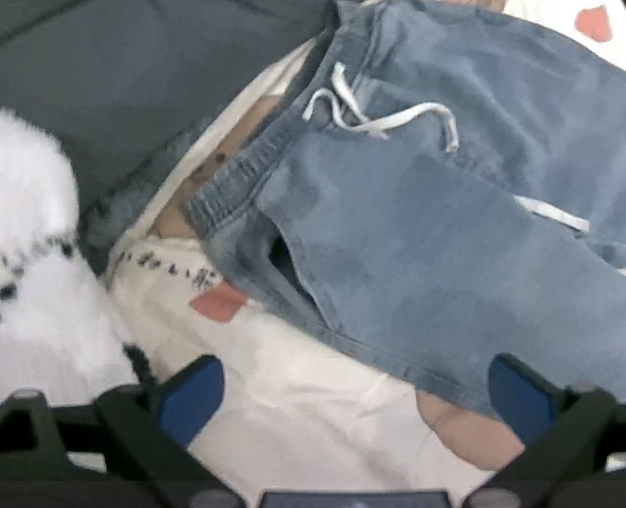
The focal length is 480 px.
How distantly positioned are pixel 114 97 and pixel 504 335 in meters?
0.385

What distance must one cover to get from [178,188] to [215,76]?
117 mm

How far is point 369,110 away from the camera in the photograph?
45.2 centimetres

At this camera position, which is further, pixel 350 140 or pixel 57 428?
pixel 350 140

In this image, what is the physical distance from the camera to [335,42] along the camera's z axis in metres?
0.466

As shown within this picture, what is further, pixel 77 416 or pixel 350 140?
pixel 350 140

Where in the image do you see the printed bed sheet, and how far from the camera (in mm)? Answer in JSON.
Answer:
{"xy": [295, 395], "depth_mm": 362}

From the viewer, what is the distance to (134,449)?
7.4 cm

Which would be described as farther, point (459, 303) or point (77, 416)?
point (459, 303)

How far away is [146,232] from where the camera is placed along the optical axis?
0.437 metres

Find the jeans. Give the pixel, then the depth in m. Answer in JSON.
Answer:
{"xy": [489, 195], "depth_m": 0.386}

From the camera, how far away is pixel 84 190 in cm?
40.3

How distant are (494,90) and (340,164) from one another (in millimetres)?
205

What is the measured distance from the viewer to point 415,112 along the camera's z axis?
436 mm

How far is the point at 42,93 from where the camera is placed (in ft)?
1.054

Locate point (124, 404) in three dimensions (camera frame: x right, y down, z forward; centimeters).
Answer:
(-3.9, 3.1, 8.9)

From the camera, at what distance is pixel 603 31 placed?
486 mm

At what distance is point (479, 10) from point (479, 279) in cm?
34.6

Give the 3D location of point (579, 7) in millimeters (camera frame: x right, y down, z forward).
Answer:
(337, -321, 483)
